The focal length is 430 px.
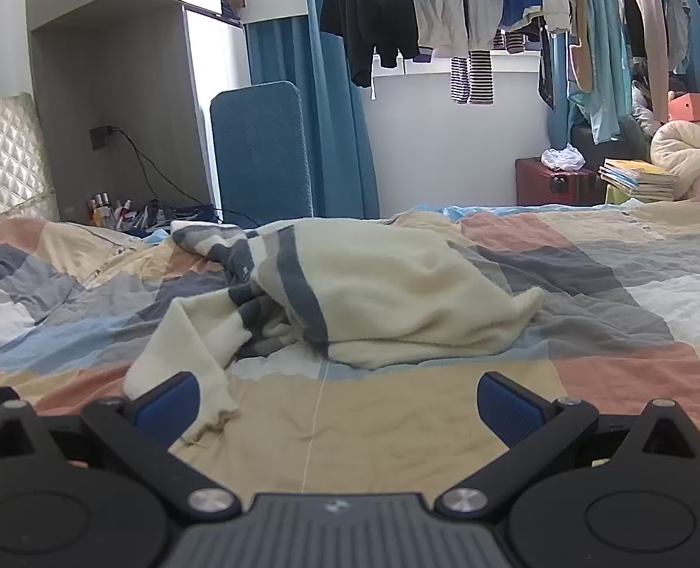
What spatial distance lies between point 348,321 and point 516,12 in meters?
1.43

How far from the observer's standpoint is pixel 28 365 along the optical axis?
1.675ft

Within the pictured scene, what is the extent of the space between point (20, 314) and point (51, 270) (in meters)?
0.16

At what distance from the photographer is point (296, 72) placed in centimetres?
210.0

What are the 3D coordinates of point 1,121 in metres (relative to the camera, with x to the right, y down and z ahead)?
(-1.049, -0.484, 0.924)

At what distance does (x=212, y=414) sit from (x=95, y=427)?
0.38 metres

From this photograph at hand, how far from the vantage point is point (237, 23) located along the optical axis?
5.958 feet

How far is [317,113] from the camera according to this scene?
2153 mm

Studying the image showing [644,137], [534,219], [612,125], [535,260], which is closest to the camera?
[535,260]

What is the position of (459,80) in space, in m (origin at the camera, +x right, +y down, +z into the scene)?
(0.538, -0.985, 1.895)

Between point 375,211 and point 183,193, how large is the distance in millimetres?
1140

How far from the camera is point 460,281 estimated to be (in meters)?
0.49

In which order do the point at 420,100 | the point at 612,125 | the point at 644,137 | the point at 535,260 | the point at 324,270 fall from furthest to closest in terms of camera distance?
the point at 420,100, the point at 644,137, the point at 612,125, the point at 535,260, the point at 324,270

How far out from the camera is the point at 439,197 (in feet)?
7.95

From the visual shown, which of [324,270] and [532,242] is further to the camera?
[532,242]

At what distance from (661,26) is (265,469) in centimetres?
176.4

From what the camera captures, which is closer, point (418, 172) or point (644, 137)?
point (644, 137)

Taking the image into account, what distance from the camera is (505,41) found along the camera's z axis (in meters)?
1.53

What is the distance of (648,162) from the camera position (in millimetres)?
1562

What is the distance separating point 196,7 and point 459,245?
4.756 feet

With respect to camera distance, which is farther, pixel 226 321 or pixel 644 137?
pixel 644 137

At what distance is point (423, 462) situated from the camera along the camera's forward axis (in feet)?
1.15

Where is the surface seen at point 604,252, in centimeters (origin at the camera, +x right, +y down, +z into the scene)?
(43.0, -5.0, 64.2)
